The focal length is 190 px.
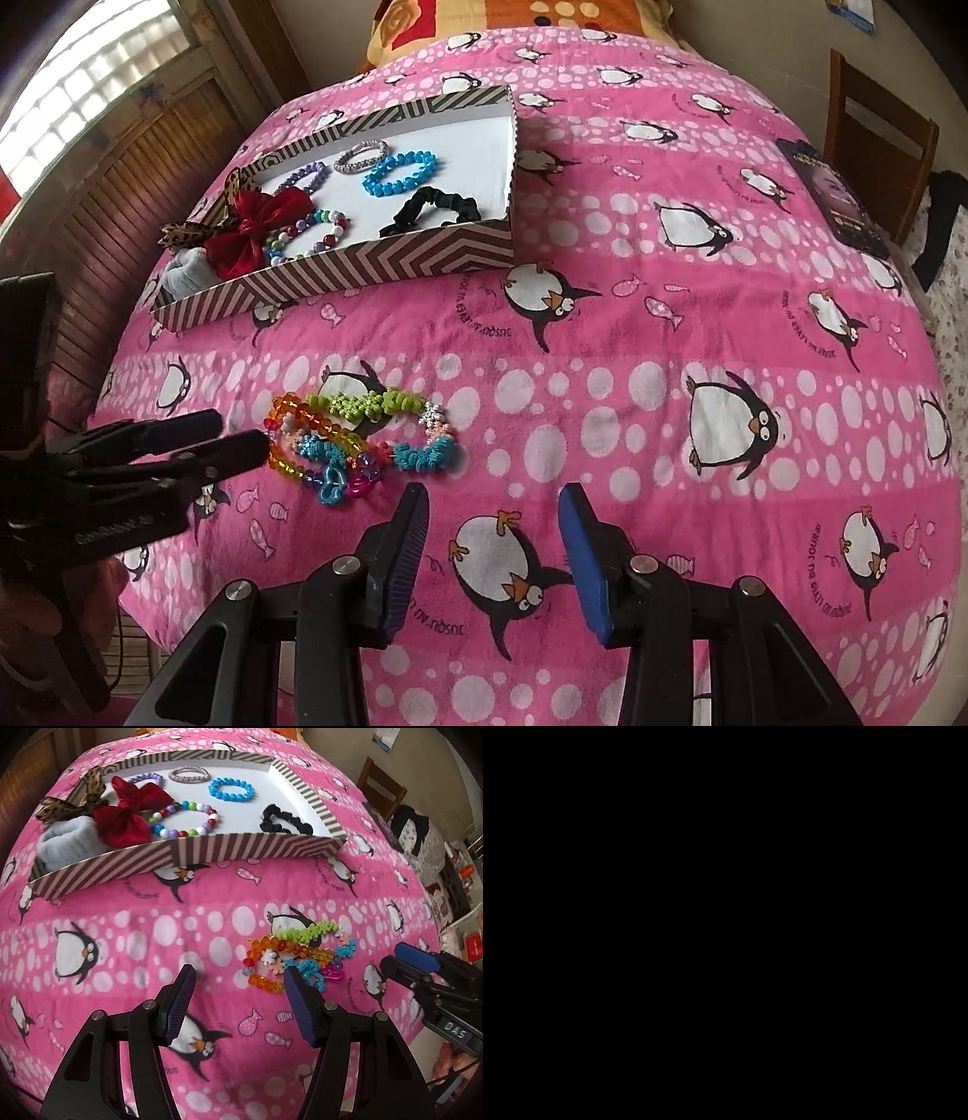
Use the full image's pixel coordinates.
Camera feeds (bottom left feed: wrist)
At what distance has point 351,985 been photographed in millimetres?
149

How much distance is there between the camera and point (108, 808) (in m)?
0.111

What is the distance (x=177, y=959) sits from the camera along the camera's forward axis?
12.7cm

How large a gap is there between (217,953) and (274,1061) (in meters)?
0.097

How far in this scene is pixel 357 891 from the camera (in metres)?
0.192

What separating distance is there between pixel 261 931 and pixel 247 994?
51 mm

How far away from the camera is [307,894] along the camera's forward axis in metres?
0.171

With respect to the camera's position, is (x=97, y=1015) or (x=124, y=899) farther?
(x=124, y=899)

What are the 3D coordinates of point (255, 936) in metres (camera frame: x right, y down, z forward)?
(0.013, 0.009, 0.146)

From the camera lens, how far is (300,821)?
7.75 inches

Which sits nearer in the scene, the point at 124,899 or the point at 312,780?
the point at 124,899

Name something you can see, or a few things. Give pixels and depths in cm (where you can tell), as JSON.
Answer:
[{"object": "striped box", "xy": [180, 854], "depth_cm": 13.4}, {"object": "multicolour bracelet", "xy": [184, 819]}, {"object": "leopard bow", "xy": [63, 809]}, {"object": "black scrunchie", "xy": [285, 821], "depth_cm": 20.1}, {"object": "red bow", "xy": [130, 809], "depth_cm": 13.2}, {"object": "pale blue scrunchie", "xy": [66, 846]}]

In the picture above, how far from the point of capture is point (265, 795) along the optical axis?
0.219m

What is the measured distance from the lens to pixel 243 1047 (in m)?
0.113

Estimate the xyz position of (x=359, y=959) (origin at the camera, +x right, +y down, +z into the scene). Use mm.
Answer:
(124, 35, 160)

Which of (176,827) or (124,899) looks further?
(176,827)

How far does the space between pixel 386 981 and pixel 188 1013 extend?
0.692 feet
